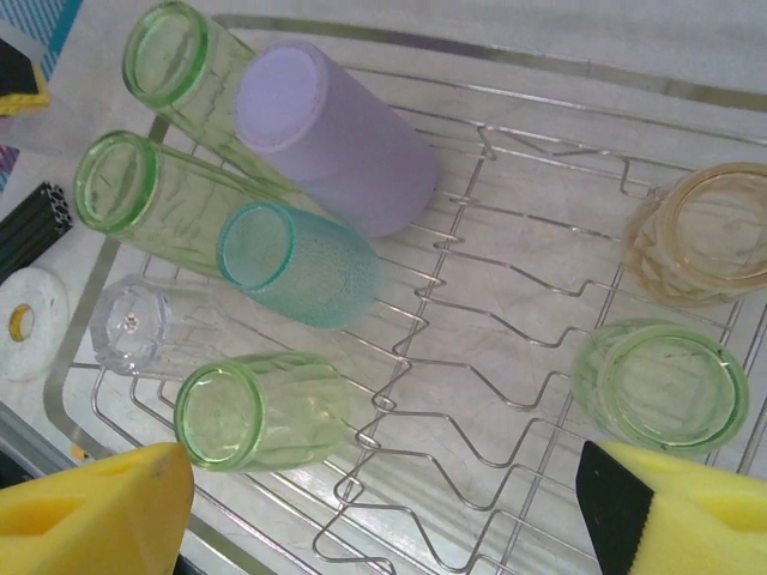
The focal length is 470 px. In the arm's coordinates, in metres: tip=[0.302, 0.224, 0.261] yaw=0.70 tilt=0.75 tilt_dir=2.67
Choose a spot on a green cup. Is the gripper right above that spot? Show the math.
Green cup: at (662, 386)
Spot straight below the gripper: (507, 414)
Error right in the picture ≈ 0.077 m
Error up in the picture ≈ 0.015 m
Picture right, in the arm's axes = (cos(yaw), sin(yaw)) = (cos(0.70), sin(0.70)) = (0.765, 0.644)
Picture up, in the arm's axes = (-sin(yaw), cos(yaw)) = (-0.644, 0.765)
Move = error right × picture right + error up × picture up = 0.077 × (0.765, 0.644) + 0.015 × (-0.644, 0.765) = (0.049, 0.061) m
Goal = tip + move = (0.302, 0.224) + (0.049, 0.061) = (0.351, 0.285) m
Length of the move = √(0.049² + 0.061²) = 0.078 m
Lined up (within 0.02 m)? 0.078 ≥ 0.02, so no
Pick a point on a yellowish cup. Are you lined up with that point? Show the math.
Yellowish cup: at (708, 234)
Spot straight below the gripper: (507, 414)
Error right in the picture ≈ 0.105 m
Error up in the picture ≈ 0.084 m
Picture right, in the arm's axes = (cos(yaw), sin(yaw)) = (cos(0.70), sin(0.70)) = (0.765, 0.644)
Picture up, in the arm's axes = (-sin(yaw), cos(yaw)) = (-0.644, 0.765)
Move = error right × picture right + error up × picture up = 0.105 × (0.765, 0.644) + 0.084 × (-0.644, 0.765) = (0.026, 0.132) m
Goal = tip + move = (0.302, 0.224) + (0.026, 0.132) = (0.328, 0.356) m
Length of the move = √(0.026² + 0.132²) = 0.135 m
Lined up (within 0.02 m)? 0.135 ≥ 0.02, so no
